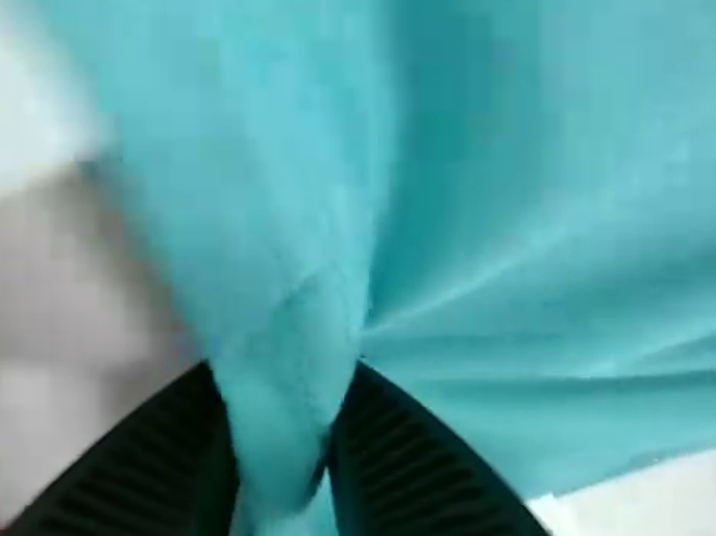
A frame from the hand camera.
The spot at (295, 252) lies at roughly 0.113 meters from the camera.
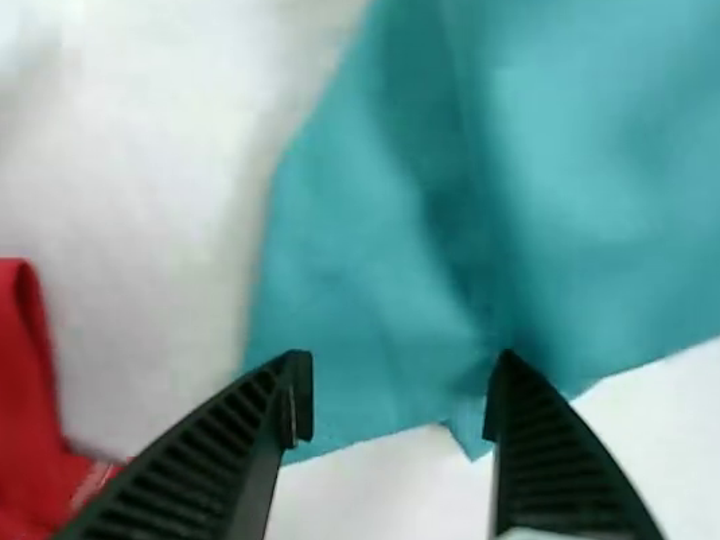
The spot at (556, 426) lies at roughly 0.103 meters from the camera.
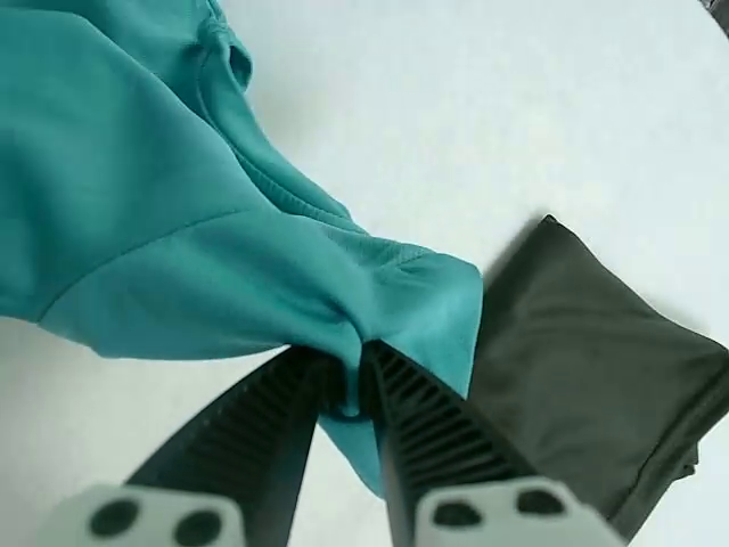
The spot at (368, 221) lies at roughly 0.285 meters from the camera.
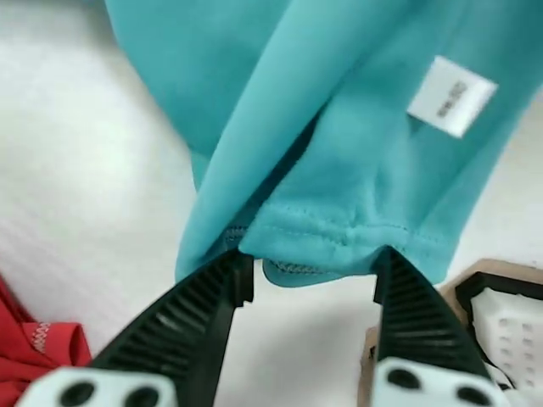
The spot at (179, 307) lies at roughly 0.099 meters from the camera.
